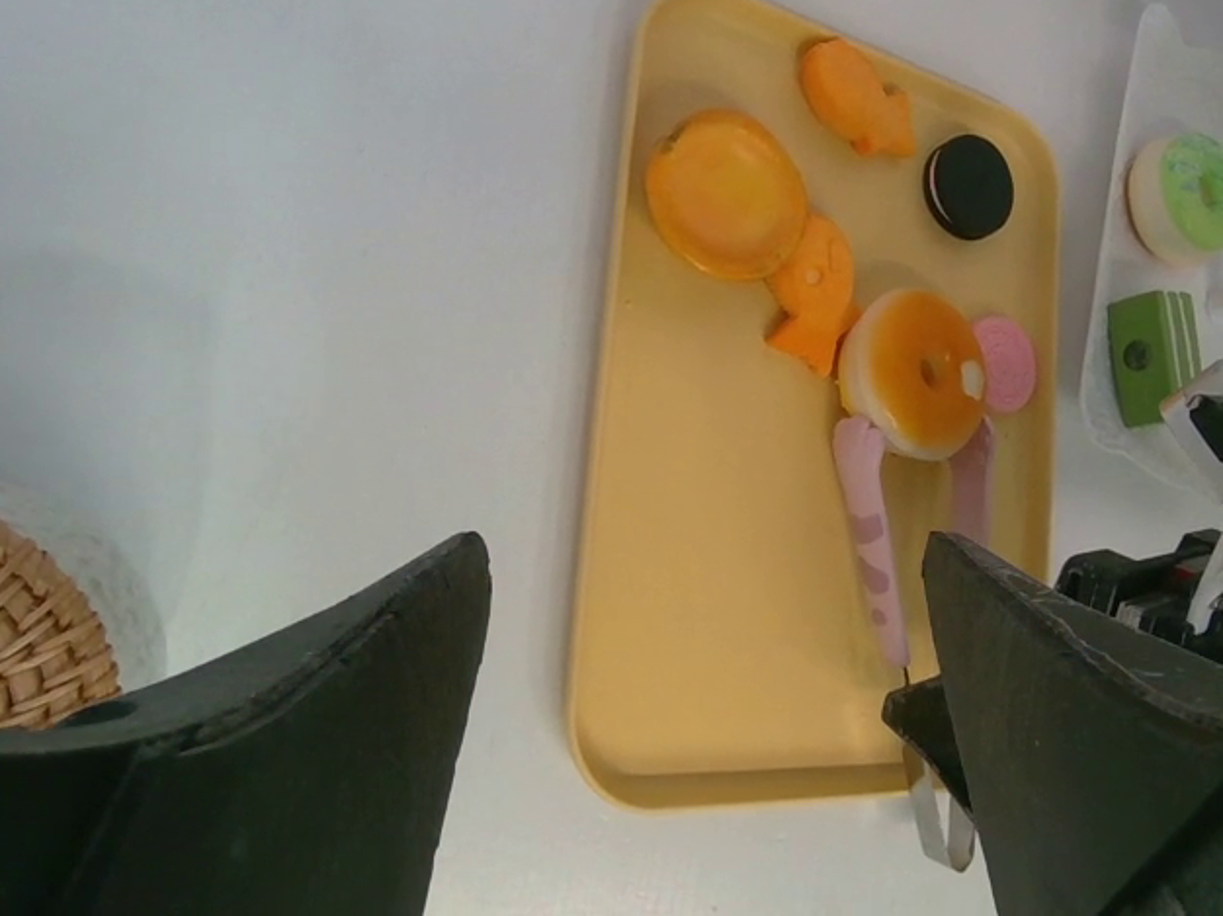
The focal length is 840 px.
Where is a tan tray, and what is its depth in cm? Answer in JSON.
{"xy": [731, 680], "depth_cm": 31.6}
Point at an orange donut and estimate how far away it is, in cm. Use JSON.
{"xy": [909, 364], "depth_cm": 33.3}
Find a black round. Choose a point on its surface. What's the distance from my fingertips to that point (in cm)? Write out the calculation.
Where the fingertips would meet: at (706, 550), depth ≈ 14.9 cm
Black round: at (968, 172), depth ≈ 37.9 cm
Forward = object depth - fingertip depth = 37.9 - 14.9 = 23.0 cm
Right of the fingertips ≈ 11.6 cm
Down from the fingertips ≈ -14.3 cm
Distance = √(forward² + right² + down²) = √(23.0² + 11.6² + (-14.3)²) = 29.5 cm
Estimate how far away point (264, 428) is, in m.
0.250
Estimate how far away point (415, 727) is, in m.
0.111
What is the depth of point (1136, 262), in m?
0.445
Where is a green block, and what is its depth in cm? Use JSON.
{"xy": [1151, 319], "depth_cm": 41.1}
